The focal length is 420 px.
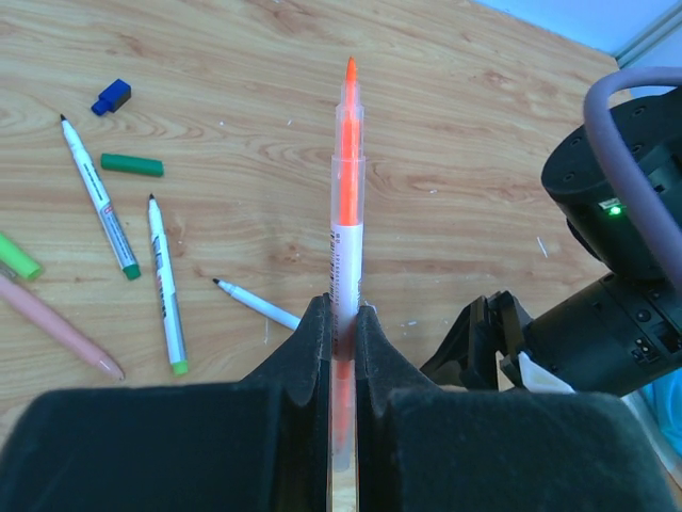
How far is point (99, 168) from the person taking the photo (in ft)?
0.997

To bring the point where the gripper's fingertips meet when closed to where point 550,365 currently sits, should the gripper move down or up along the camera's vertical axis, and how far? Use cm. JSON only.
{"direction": "down", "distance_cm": 3.6}

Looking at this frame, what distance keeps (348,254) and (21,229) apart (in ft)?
0.844

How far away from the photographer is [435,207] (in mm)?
437

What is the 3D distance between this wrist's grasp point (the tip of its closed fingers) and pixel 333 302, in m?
0.018

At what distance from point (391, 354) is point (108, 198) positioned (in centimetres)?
27.3

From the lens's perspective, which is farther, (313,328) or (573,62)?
(573,62)

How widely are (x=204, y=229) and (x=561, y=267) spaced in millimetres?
404

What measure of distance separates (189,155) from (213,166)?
0.069ft

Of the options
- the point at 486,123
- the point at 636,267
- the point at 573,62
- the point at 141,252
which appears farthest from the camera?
the point at 573,62

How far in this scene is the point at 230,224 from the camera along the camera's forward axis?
0.332 metres

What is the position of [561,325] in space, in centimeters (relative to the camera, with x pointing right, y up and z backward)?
(11.4, -3.5, -22.1)

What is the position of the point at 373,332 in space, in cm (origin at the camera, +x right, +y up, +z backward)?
(0.7, -1.9, -11.2)

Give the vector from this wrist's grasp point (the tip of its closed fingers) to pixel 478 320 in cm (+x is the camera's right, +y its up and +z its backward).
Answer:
(8.3, -1.9, -11.0)

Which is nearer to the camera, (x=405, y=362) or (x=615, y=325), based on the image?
(x=405, y=362)

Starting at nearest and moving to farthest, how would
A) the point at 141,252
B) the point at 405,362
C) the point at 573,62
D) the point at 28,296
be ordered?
the point at 405,362
the point at 28,296
the point at 141,252
the point at 573,62

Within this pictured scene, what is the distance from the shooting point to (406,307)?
0.376 metres

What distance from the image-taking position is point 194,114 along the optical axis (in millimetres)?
355

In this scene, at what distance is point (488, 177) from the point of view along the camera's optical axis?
494 millimetres

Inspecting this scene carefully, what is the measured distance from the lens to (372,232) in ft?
1.281

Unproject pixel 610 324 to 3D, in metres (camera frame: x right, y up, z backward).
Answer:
(0.131, -0.032, -0.205)

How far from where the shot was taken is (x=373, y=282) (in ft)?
1.216

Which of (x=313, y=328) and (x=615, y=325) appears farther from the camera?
(x=615, y=325)

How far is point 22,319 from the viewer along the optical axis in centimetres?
25.1

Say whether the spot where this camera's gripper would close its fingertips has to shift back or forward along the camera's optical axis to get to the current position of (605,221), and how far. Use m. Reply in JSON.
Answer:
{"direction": "forward", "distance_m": 0.023}

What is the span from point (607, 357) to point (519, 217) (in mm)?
315

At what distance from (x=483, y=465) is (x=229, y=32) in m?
0.461
